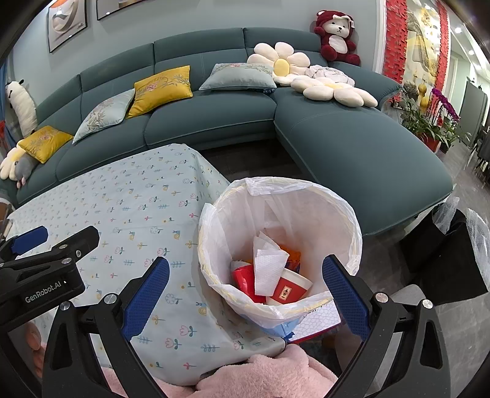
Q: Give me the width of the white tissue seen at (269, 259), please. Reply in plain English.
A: To fit around the white tissue seen at (269, 259), the fingers should spread 6.3 centimeters.
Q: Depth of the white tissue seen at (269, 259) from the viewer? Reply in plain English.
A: Relative to the camera, the white tissue seen at (269, 259) sits at a depth of 35.5 centimeters.
